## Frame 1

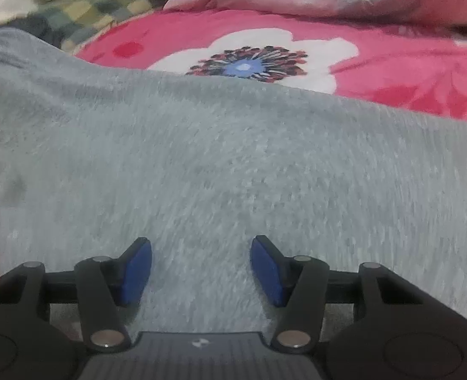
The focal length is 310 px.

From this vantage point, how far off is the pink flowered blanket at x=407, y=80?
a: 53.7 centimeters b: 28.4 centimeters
b

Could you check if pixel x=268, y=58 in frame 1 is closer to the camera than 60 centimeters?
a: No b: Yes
b

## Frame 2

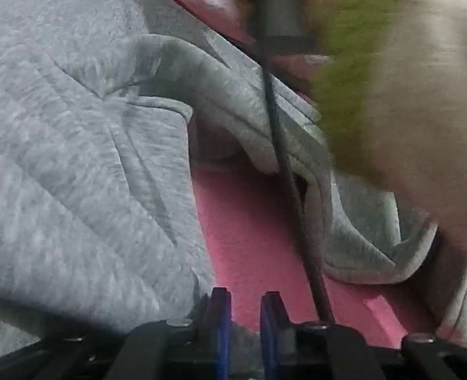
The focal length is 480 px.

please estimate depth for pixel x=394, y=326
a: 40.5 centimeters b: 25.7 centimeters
b

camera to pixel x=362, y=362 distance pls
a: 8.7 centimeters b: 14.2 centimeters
a

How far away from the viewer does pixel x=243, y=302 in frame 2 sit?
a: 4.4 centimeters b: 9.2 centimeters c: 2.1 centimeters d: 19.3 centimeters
d

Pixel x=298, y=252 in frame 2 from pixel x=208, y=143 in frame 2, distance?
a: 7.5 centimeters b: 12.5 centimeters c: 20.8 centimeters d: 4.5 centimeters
a

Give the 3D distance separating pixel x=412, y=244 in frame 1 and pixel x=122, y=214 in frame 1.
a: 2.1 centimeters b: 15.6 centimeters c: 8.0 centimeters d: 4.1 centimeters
b

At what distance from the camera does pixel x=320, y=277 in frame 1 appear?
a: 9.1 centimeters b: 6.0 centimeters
a

